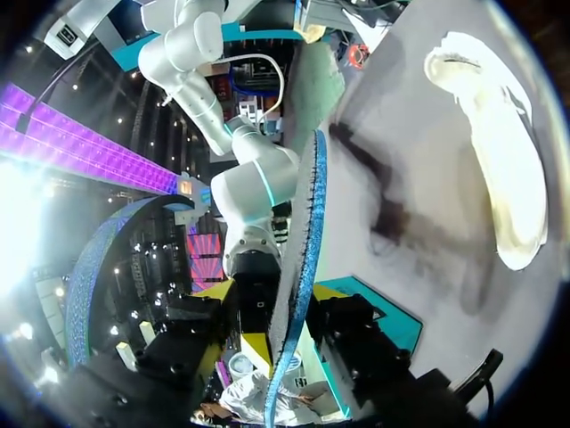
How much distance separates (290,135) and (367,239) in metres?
4.52

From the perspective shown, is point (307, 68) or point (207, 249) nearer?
point (307, 68)

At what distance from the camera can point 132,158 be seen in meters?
3.76

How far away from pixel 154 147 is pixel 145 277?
4.09 metres

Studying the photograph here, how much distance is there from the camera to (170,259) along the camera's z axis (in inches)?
224.54

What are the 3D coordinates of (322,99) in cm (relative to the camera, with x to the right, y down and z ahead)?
(64.1, -165.3, 232.6)

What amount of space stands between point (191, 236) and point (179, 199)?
139.2cm

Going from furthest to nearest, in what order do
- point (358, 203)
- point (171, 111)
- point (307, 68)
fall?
point (171, 111) > point (307, 68) > point (358, 203)

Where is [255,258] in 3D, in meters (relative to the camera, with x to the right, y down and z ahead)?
(-0.033, 0.062, 0.256)

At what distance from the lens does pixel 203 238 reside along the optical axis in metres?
6.15

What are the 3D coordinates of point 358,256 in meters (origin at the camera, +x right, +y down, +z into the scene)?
(0.258, 0.138, 0.560)

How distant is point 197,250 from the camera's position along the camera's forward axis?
607.8 cm

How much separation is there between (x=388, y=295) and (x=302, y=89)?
3841 millimetres

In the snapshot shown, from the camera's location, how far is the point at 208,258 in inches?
239.76

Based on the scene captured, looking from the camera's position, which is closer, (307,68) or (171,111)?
(307,68)

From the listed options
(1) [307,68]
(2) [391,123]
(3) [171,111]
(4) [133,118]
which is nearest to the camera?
(2) [391,123]

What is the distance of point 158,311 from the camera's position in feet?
15.11

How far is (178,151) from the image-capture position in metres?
6.09

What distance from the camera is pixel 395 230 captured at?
0.37m

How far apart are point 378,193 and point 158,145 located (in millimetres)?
6602

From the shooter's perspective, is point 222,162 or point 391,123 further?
point 222,162

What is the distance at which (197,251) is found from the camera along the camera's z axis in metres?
6.07

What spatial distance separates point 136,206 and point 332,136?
5365 millimetres
